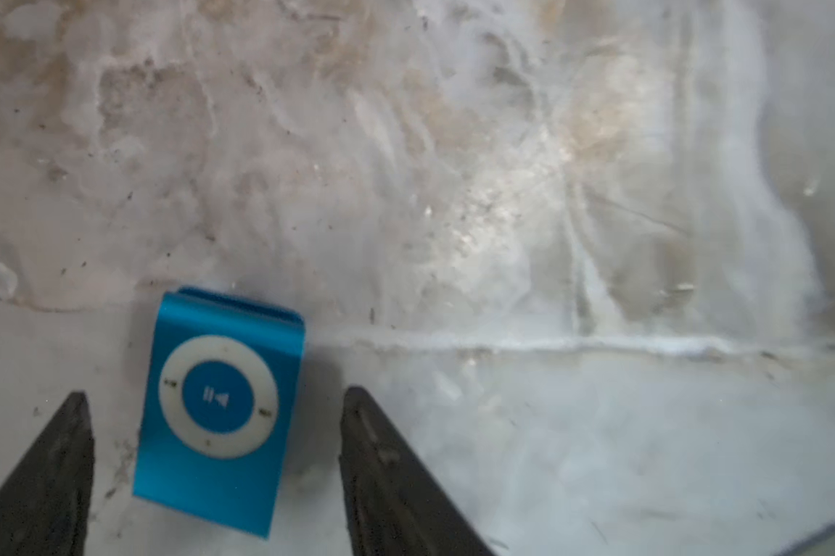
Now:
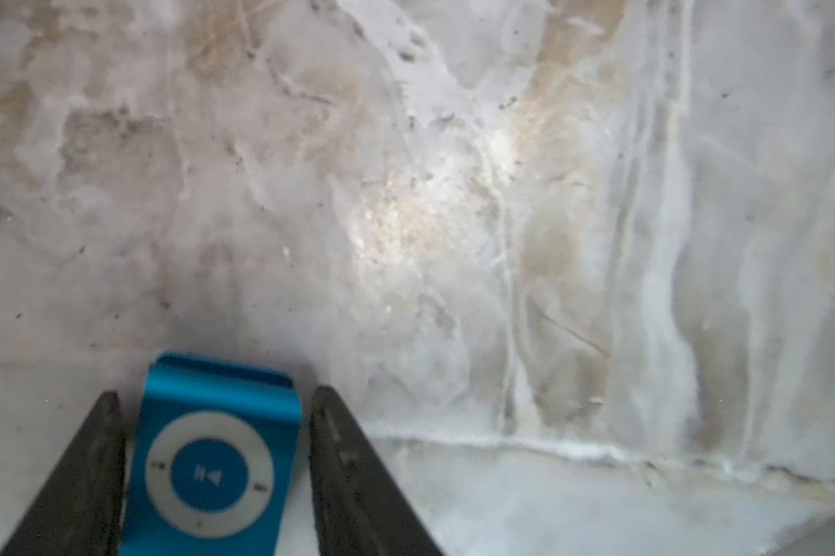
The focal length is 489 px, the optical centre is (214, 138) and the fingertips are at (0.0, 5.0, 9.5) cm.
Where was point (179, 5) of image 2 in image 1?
out of view
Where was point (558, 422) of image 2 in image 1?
[644, 316]
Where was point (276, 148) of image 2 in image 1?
[293, 72]
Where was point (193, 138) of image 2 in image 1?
[214, 77]
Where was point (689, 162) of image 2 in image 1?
[753, 6]
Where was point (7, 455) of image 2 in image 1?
[89, 394]
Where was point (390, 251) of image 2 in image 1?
[423, 155]
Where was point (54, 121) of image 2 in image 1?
[90, 83]
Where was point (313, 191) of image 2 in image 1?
[335, 108]
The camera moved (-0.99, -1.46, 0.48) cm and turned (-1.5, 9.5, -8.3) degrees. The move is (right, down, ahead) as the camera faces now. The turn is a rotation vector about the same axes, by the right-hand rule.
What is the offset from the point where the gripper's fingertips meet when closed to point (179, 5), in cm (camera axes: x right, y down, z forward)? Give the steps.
In image 1: out of view, so can't triangulate
Estimated depth ≈ 8.6 cm
Right of the camera = (x - centre x) * depth / focal length = (179 - 214) * 8.6 / 489 = -0.6 cm
Down from the camera = (y - centre y) * depth / focal length = (5 - 138) * 8.6 / 489 = -2.3 cm
Offset = (right, down, depth) - fingertips = (-0.6, -2.3, 8.6) - (0.0, 5.0, 9.5) = (-0.6, -7.3, -0.9) cm
Between the fingers? no
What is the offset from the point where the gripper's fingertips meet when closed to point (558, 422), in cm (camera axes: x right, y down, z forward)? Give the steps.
In image 1: (644, 316)
Lens distortion: small, but non-square pixels can throw off triangulation
Estimated depth ≈ 9.4 cm
Right of the camera ≈ 6.7 cm
Down from the camera ≈ 5.1 cm
Offset = (right, down, depth) - fingertips = (6.7, 5.1, 9.4) - (0.0, 5.0, 9.5) = (6.7, 0.1, -0.1) cm
Between the fingers? no
